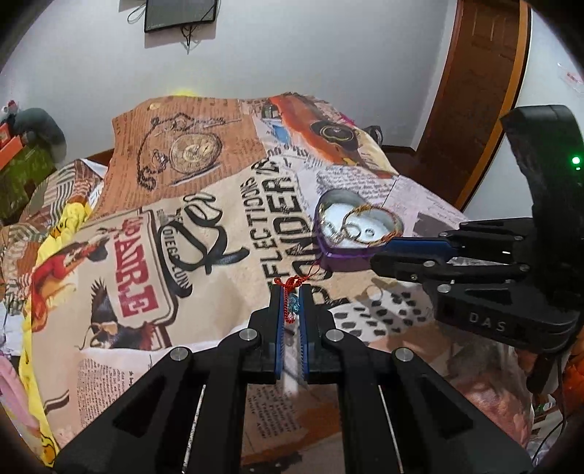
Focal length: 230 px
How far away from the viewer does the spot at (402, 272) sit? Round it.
5 inches

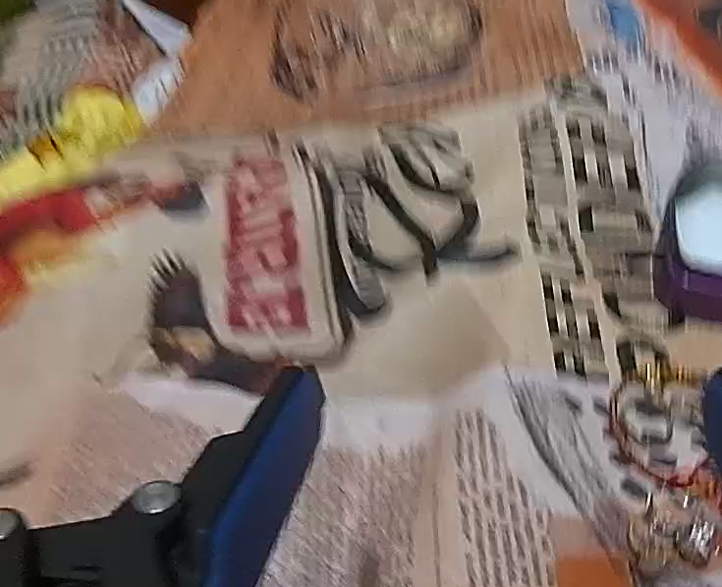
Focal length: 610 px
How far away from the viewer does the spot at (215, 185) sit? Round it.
13 inches

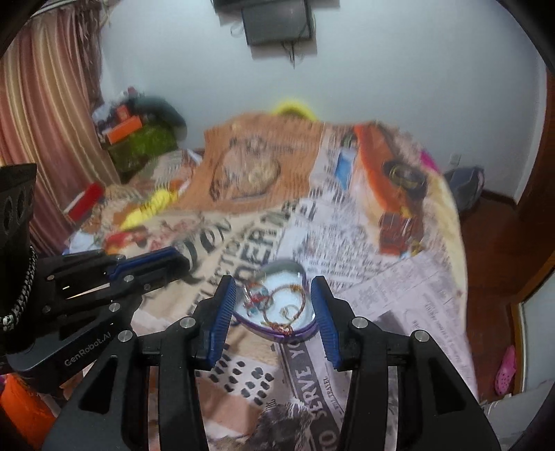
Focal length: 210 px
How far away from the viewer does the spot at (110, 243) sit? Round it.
15 inches

